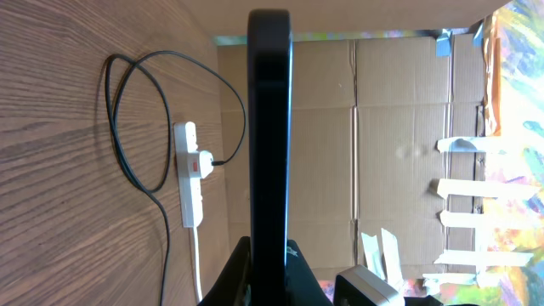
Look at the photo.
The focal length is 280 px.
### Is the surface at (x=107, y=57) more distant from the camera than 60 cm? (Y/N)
N

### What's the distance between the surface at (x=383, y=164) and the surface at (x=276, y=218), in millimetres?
Close to 930 mm.

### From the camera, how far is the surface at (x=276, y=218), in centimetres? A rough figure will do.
Somewhere near 7 cm.

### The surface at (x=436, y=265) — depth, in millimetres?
About 958 mm.

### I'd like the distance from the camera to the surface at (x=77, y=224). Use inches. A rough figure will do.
Its depth is about 11 in.

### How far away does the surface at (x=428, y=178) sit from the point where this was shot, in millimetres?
About 925 mm from the camera.

